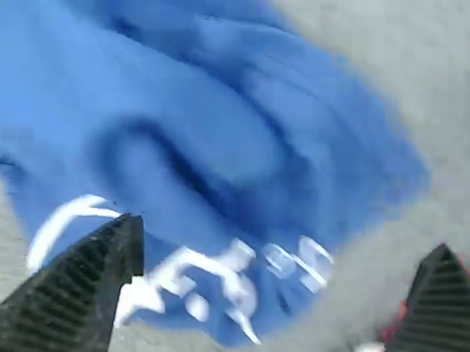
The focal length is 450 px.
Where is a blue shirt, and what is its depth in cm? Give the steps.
Position in the image: (187, 143)
Endpoints: (28, 269), (270, 1)
Size in pixels = √((270 − 28)² + (269 − 1)²) = 361 px
Real size ≈ 17.8 cm
Distance from the camera = focal length × real size / size in pixels = 450 × 17.8 / 361 = 22.2 cm
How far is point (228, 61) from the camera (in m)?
0.194
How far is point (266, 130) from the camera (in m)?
0.206
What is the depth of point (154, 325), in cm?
25.6
